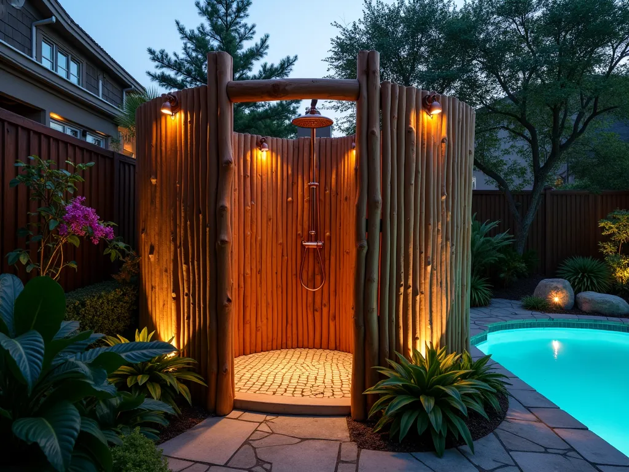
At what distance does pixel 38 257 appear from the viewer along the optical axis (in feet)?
9.87

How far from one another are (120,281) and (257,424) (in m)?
1.73

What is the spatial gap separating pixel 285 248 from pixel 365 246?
164 cm

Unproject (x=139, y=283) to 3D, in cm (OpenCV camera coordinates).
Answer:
(-151, 41, 344)

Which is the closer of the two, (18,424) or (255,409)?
(18,424)

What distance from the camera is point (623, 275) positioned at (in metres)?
6.69

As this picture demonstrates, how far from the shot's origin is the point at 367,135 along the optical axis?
2.77 metres

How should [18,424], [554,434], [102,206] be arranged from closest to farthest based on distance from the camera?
[18,424] < [554,434] < [102,206]

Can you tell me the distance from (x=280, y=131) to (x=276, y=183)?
6.20 meters

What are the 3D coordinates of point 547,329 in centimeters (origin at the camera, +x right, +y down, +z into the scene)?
(336, 135, 574)

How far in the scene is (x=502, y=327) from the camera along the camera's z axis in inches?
221

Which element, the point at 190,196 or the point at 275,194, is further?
the point at 275,194

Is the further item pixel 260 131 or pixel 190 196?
pixel 260 131

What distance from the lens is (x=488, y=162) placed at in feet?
30.9

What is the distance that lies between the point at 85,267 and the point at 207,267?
150 cm

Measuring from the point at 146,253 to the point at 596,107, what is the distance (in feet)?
28.9

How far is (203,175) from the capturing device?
9.53 feet

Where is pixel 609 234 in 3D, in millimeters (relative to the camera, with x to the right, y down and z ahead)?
(5852, -30, 7895)

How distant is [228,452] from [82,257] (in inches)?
90.4

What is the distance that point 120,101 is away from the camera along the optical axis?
33.6 feet

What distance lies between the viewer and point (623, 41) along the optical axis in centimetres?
753

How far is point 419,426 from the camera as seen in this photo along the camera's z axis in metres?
2.32

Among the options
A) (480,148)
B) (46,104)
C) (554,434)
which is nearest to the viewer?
(554,434)
